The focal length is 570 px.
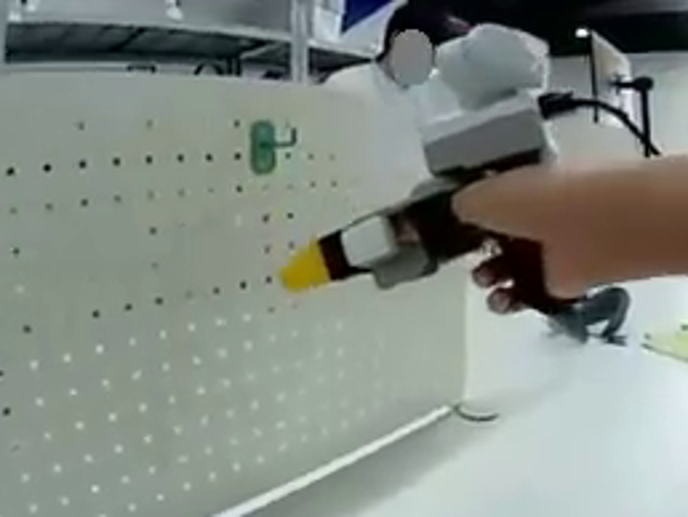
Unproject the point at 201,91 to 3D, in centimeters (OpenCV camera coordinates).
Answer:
(-10.9, -12.9, 41.1)

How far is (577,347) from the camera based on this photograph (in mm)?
913

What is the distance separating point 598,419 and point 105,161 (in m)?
0.596

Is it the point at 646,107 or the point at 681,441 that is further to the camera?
the point at 646,107

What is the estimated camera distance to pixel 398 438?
60.9 centimetres

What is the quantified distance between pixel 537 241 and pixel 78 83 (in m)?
0.307

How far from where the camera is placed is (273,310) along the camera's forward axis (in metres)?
0.477

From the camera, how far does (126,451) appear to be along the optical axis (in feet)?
1.260

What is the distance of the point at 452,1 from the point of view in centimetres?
455.9

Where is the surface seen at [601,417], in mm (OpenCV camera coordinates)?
(316, 189, 620)

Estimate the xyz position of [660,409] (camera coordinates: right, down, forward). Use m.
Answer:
(0.410, 0.186, 0.630)

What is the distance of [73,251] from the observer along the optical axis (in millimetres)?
351

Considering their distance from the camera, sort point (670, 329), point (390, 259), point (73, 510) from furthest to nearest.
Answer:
point (670, 329) > point (73, 510) > point (390, 259)

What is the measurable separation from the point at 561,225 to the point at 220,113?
28.0 centimetres

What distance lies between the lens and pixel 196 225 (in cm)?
41.9

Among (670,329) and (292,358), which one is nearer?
(292,358)

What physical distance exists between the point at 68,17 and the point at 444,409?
7.077 ft

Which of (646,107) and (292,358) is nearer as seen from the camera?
(292,358)

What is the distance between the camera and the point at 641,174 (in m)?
0.227

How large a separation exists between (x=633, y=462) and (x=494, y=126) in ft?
1.385

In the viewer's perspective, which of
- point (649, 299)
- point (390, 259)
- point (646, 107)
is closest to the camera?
point (390, 259)

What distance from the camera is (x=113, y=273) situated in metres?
0.373

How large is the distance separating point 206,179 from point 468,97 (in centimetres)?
22.1
